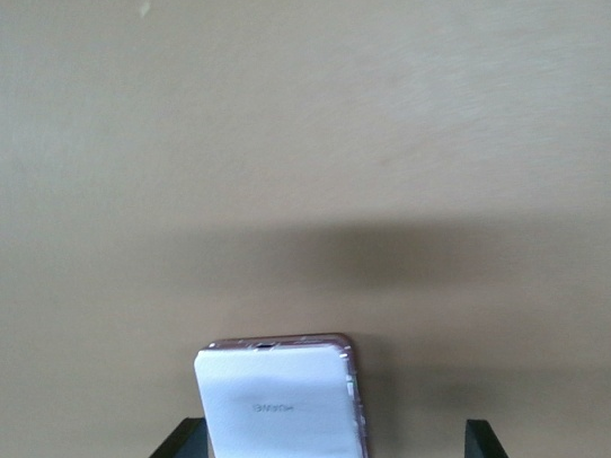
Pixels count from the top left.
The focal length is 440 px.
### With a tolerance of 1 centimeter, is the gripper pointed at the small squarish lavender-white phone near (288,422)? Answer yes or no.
No

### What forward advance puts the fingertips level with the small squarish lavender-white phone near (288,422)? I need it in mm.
34 millimeters

